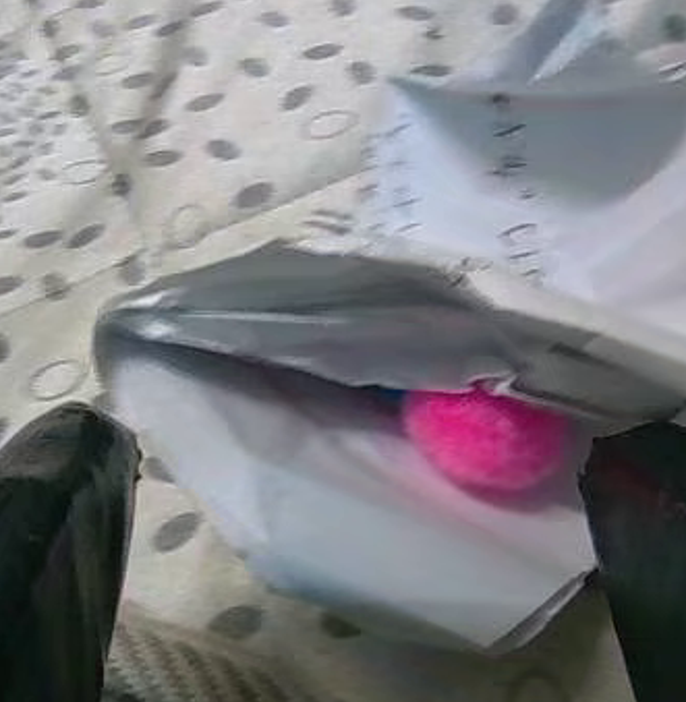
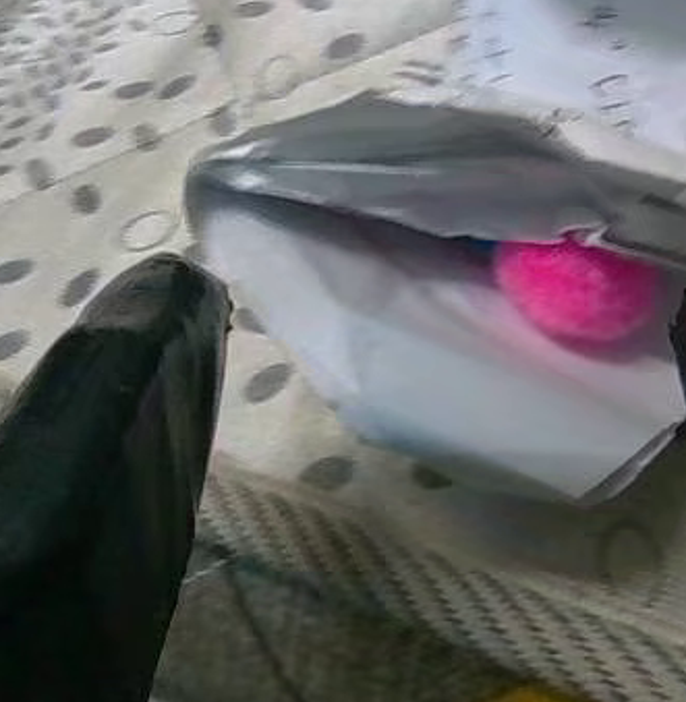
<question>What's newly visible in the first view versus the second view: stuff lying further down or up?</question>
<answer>up</answer>
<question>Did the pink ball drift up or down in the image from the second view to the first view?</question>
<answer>down</answer>
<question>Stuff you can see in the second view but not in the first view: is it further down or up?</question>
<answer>down</answer>
